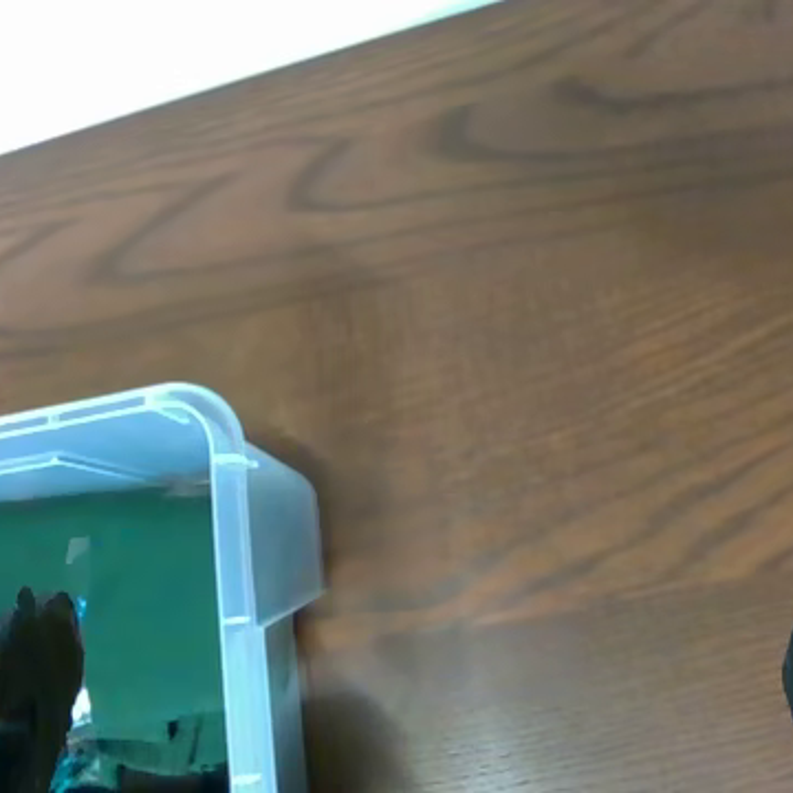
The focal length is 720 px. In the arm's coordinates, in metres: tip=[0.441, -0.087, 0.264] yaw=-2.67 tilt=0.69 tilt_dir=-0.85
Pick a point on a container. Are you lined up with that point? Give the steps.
Container: pixel (153, 437)
Spot straight below the gripper: (543, 593)
Gap right in the image ≈ -0.152 m
Gap up in the image ≈ 0.063 m
Image right, in the arm's axes = (cos(yaw), sin(yaw)) = (cos(-2.67), sin(-2.67)) = (-0.891, -0.454)
Image up, in the arm's axes = (-sin(yaw), cos(yaw)) = (0.454, -0.891)
Move = gap right * image right + gap up * image up = -0.152 * (-0.891, -0.454) + 0.063 * (0.454, -0.891) = (0.164, 0.013) m
New position = tip + move = (0.441, -0.087) + (0.164, 0.013) = (0.605, -0.074) m
Length of the move = sqrt(0.164^2 + 0.013^2) = 0.165 m
Lined up (within 0.02 m)? 0.165 >= 0.02, so no
